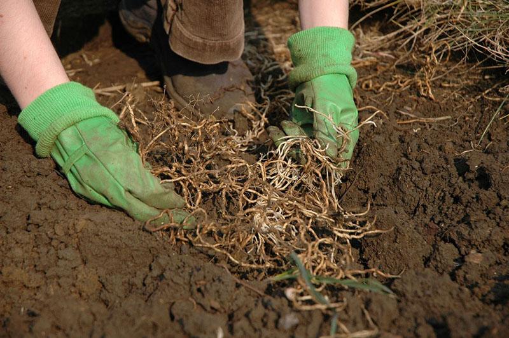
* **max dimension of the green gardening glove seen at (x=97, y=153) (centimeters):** 24.5
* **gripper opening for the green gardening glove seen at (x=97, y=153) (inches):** 3.6
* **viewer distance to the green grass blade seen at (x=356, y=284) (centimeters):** 88.3
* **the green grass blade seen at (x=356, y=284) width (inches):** 0.4
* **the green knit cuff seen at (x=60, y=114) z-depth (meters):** 1.001
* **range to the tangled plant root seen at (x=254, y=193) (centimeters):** 103.8
